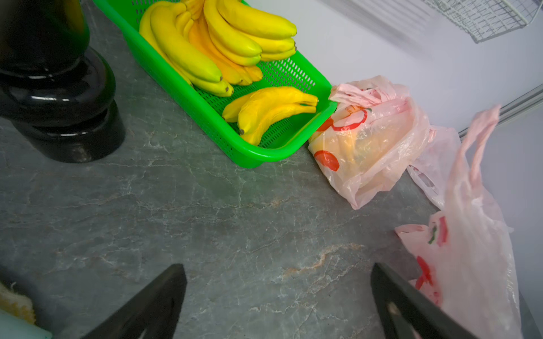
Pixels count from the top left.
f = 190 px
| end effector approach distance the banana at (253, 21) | 33.1 cm |
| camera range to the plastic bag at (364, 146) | 34.6 cm |
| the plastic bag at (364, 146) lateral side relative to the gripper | Right |
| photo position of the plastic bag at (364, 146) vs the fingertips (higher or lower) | Higher |
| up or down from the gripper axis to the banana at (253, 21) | Up |
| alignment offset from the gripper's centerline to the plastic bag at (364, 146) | Right by 16.6 cm, down by 3.7 cm |
